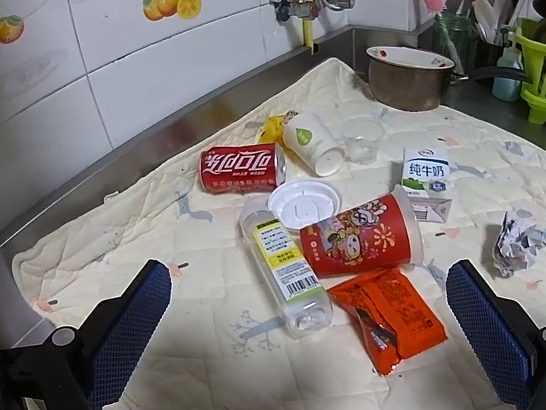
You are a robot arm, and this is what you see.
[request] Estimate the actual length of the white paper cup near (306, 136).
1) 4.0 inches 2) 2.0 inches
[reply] 1
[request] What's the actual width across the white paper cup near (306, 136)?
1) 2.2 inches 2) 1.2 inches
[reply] 1
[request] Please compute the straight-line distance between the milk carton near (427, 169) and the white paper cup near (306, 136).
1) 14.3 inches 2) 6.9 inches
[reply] 2
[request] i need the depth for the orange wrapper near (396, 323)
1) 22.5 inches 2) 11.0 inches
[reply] 2
